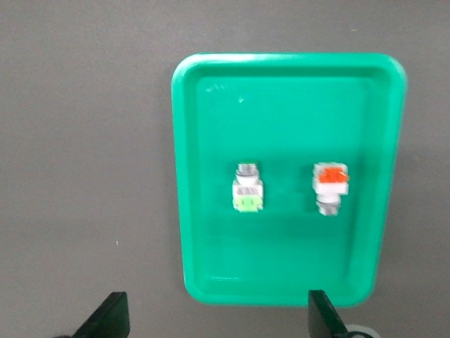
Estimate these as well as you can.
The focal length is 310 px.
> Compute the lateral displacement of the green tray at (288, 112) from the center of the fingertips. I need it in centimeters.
With respect to the gripper tips, the lateral displacement of the green tray at (288, 112) is 7.1 centimeters right.
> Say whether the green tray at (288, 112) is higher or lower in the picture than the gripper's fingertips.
In the picture, the green tray at (288, 112) appears higher than the gripper's fingertips.
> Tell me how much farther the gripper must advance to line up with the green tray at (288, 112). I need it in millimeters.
For the fingertips to be even with the green tray at (288, 112), the arm must advance 230 millimeters.
